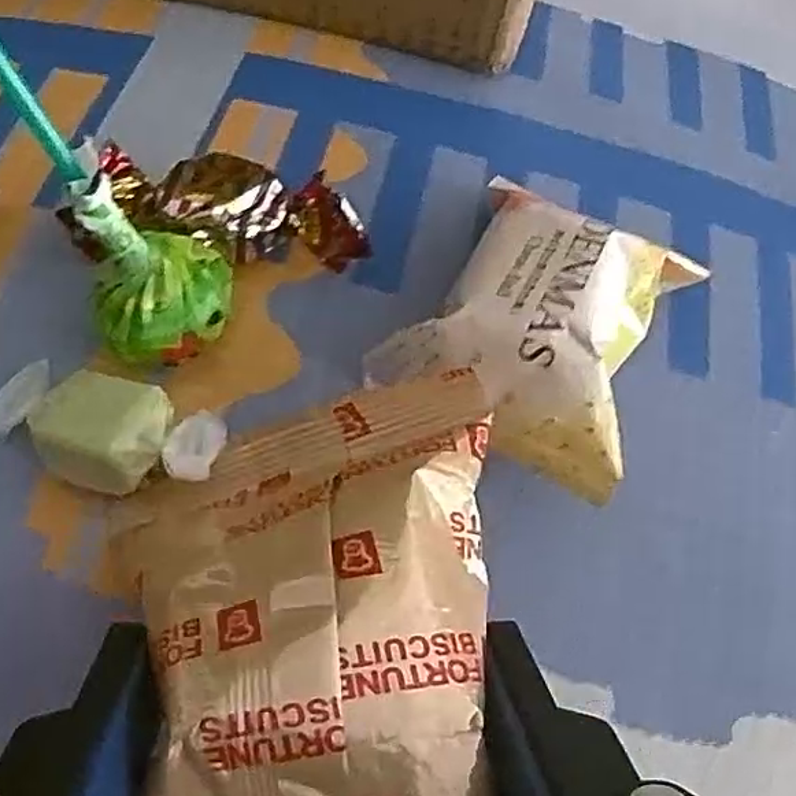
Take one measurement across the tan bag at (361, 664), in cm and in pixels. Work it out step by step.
Real size ≈ 4.0 cm
Opposite edges: (158, 677), (482, 657)
Apparent size = sqrt((482 - 158)^2 + (677 - 657)^2) = 325 px
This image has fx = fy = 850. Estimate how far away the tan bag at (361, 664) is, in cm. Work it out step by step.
Depth = focal length * real size / apparent size = 850 * 4.0 / 325 = 10.5 cm
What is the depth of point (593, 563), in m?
0.147
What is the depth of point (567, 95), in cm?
20.1
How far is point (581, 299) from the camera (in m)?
0.137
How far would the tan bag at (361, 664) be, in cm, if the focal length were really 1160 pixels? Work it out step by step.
Depth = focal length * real size / apparent size = 1160 * 4.0 / 325 = 14.3 cm
